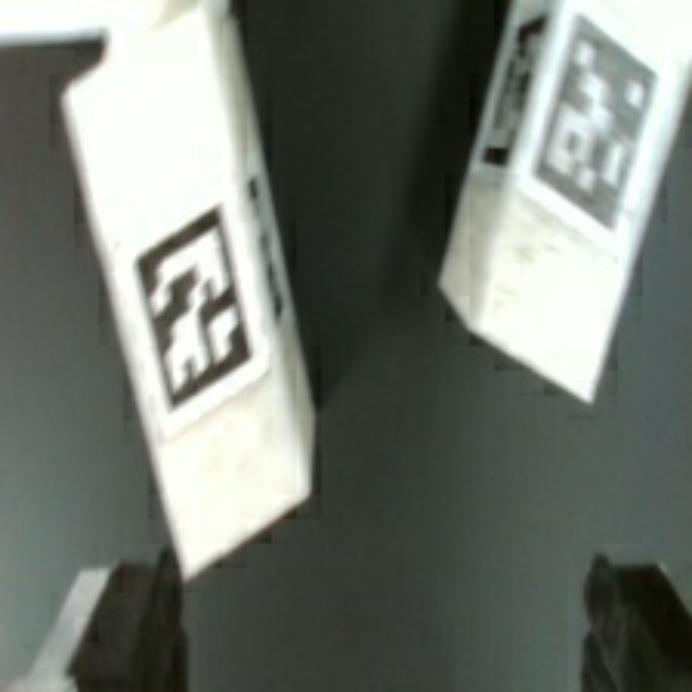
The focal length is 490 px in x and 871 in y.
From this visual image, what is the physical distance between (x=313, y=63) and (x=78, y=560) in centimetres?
10.4

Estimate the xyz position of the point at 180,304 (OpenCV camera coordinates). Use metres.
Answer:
(-0.036, -0.004, 0.103)

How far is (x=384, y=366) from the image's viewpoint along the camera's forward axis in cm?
13.8

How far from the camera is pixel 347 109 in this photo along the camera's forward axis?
12.8 cm

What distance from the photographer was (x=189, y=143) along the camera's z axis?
0.323 ft

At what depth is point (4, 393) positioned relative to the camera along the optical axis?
0.134 meters

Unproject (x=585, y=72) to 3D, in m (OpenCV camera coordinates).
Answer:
(0.048, -0.031, 0.100)

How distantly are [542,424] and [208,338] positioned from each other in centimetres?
9.5

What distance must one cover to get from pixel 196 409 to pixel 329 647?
67 millimetres

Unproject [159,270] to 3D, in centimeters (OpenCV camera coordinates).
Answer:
(-4.0, -0.8, 10.2)

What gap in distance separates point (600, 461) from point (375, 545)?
0.068 meters

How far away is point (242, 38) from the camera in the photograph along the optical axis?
12.5 centimetres

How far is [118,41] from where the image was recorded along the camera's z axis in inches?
3.84

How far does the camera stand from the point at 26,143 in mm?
126

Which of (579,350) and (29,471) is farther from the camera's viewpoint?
(29,471)

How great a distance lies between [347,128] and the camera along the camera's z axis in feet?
0.423

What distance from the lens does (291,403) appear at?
0.109m

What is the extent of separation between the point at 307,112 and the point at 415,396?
54mm

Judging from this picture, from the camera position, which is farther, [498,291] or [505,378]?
[505,378]

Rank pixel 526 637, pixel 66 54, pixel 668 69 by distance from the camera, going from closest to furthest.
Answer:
pixel 668 69 < pixel 66 54 < pixel 526 637

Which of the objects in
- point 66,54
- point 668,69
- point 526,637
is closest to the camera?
point 668,69

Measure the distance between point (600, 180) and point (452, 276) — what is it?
36 mm

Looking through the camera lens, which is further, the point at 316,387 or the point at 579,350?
the point at 316,387
